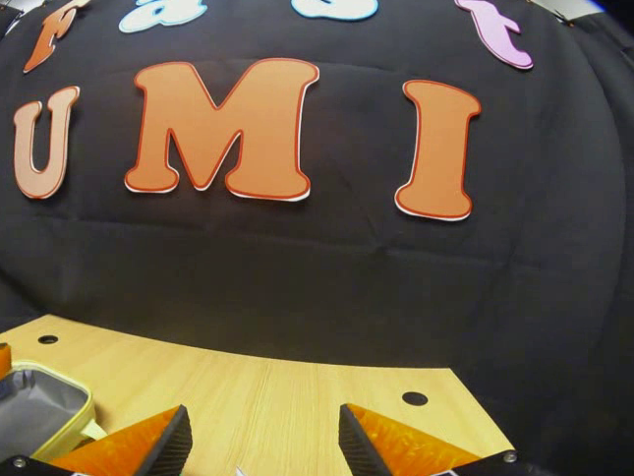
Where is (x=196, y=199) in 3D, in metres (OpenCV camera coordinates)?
(-0.220, -0.086, 0.551)

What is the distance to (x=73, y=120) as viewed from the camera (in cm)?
52.2

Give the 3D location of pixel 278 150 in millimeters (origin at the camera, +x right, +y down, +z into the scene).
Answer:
(-62, -174, 534)

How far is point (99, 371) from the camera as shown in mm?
452

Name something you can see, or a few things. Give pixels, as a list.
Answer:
- open suitcase (12,413)

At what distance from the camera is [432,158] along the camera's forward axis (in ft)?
1.80

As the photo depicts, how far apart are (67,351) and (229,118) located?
2.138ft

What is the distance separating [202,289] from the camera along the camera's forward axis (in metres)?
0.58

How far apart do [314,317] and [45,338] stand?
2.103 feet

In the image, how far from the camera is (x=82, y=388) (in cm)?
30.6

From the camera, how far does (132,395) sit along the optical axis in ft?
1.34

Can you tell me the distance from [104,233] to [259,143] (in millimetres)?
390

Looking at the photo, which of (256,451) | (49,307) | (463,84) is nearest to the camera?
(256,451)

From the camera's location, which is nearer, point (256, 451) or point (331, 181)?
point (256, 451)

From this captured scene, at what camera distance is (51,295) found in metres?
0.59

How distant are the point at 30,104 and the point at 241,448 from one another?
3.332 feet

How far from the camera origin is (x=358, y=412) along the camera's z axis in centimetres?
13.0

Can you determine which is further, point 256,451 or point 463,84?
point 463,84
